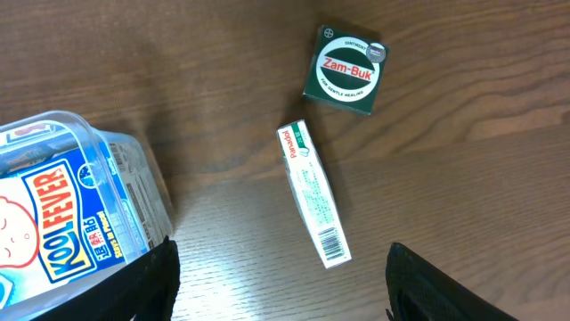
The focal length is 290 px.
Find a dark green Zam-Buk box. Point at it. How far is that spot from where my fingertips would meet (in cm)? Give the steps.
Where the fingertips would meet: at (281, 265), depth: about 9.5 cm
Dark green Zam-Buk box: at (349, 58), depth: about 25.0 cm
Ahead = object depth - fingertip depth = 25.0 - 9.5 = 15.5 cm
Right of the fingertips: about 5.8 cm
Down from the fingertips: about -12.2 cm
Total distance = sqrt(ahead^2 + right^2 + down^2) = sqrt(15.5^2 + 5.8^2 + (-12.2)^2) = 20.6 cm
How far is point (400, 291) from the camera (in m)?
0.085
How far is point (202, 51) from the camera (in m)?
0.269
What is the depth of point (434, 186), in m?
0.288
